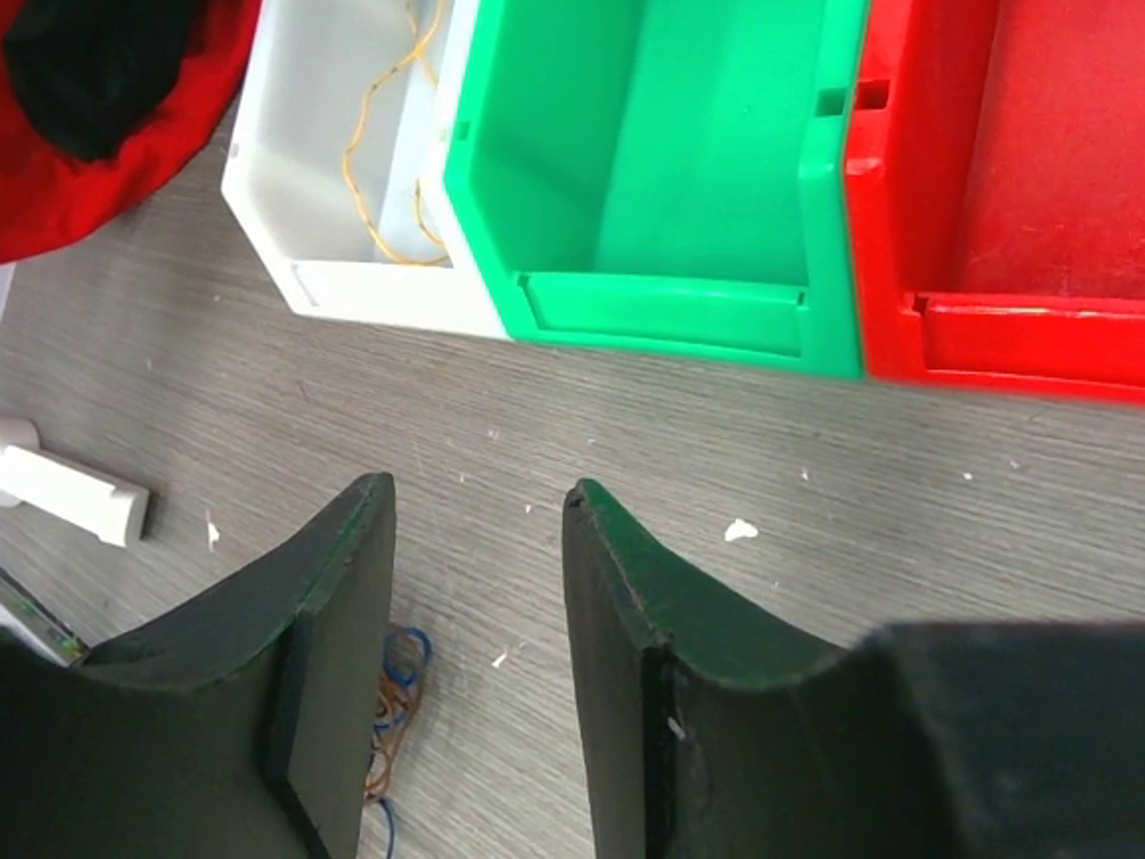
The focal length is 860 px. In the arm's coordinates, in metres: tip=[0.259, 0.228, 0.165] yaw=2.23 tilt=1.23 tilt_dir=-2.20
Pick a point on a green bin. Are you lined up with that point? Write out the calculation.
Green bin: pixel (666, 42)
Going straight down, the gripper lands at: (780, 547)
Error right in the picture ≈ -0.023 m
Error up in the picture ≈ 0.184 m
Picture right, in the arm's axes = (cos(yaw), sin(yaw)) = (cos(2.23), sin(2.23)) = (-0.612, 0.790)
Picture up, in the arm's axes = (-sin(yaw), cos(yaw)) = (-0.790, -0.612)
Move = error right × picture right + error up × picture up = -0.023 × (-0.612, 0.790) + 0.184 × (-0.790, -0.612) = (-0.131, -0.131) m
Target = tip + move = (0.259, 0.228) + (-0.131, -0.131) = (0.128, 0.097) m
Length of the move = √((-0.131)² + (-0.131)²) = 0.185 m
Lined up (within 0.02 m)? 0.185 ≥ 0.02, so no
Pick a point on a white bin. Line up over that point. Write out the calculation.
White bin: pixel (334, 34)
Going straight down, the gripper lands at: (780, 547)
Error right in the picture ≈ -0.152 m
Error up in the picture ≈ 0.219 m
Picture right, in the arm's axes = (cos(yaw), sin(yaw)) = (cos(2.23), sin(2.23)) = (-0.612, 0.790)
Picture up, in the arm's axes = (-sin(yaw), cos(yaw)) = (-0.790, -0.612)
Move = error right × picture right + error up × picture up = -0.152 × (-0.612, 0.790) + 0.219 × (-0.790, -0.612) = (-0.080, -0.254) m
Target = tip + move = (0.259, 0.228) + (-0.080, -0.254) = (0.179, -0.026) m
Length of the move = √((-0.080)² + (-0.254)²) = 0.266 m
Lined up already (within 0.02 m)? 0.266 ≥ 0.02, so no
